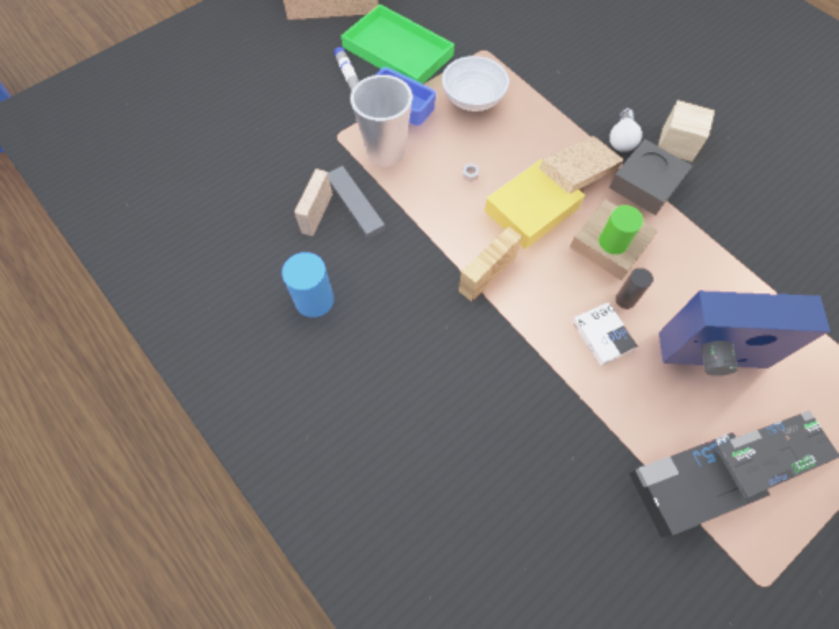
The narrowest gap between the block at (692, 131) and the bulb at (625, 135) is 3 centimetres.
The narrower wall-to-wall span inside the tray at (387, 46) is 8 centimetres.
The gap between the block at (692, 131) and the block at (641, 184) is 2 centimetres.
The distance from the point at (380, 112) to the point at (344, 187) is 10 centimetres.
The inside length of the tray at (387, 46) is 13 centimetres.
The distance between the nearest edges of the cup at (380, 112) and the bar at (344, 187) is 4 centimetres.
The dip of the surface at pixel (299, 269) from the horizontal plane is 0 degrees.
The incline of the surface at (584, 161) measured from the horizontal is 18 degrees.
